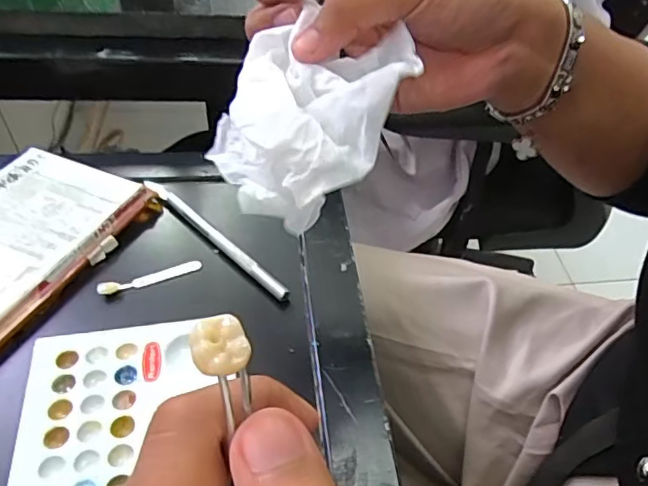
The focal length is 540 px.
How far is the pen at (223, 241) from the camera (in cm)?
33.3
